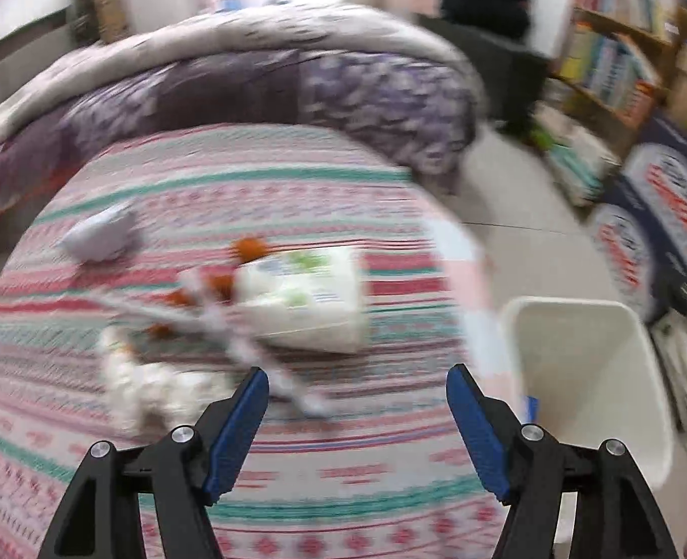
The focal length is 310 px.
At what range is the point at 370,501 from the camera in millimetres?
157

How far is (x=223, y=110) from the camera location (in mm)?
420

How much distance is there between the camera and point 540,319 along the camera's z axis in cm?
26.3

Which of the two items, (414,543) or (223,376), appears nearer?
(414,543)

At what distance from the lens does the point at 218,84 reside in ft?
1.314

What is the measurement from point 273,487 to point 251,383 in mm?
113

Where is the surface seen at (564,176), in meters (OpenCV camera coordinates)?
(0.701, -0.342, 0.774)

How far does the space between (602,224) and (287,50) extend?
0.909 meters

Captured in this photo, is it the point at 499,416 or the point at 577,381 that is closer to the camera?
the point at 499,416

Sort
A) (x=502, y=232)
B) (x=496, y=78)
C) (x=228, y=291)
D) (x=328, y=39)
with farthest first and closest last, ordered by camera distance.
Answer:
1. (x=496, y=78)
2. (x=502, y=232)
3. (x=328, y=39)
4. (x=228, y=291)

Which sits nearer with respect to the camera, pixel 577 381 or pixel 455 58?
pixel 577 381

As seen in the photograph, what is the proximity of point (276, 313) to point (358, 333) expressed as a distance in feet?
0.173

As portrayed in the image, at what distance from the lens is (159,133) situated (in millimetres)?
417

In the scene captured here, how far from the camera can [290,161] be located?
1.153 feet

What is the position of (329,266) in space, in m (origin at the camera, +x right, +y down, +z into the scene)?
(-0.009, -0.009, 0.212)

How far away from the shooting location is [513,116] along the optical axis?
98.3 cm

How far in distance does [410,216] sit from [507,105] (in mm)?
1058

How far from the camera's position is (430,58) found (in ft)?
1.460

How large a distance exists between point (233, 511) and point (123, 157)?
492 mm

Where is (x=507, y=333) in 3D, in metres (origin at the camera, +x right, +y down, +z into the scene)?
(0.135, 0.043, 0.229)

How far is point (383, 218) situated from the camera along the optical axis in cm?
30.2

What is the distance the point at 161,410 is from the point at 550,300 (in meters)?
0.331

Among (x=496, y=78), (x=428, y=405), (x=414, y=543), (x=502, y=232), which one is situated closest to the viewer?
(x=414, y=543)
